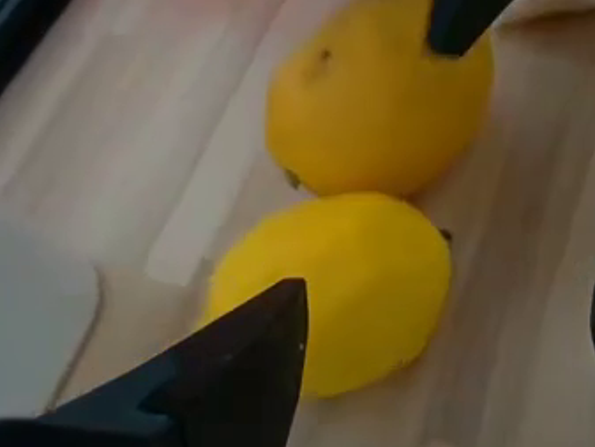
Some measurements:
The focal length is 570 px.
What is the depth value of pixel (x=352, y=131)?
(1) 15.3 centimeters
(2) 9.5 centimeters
1
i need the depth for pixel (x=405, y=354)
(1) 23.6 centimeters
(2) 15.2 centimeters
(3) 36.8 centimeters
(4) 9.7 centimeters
2
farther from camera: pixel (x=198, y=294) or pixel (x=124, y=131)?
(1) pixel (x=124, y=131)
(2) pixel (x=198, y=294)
1
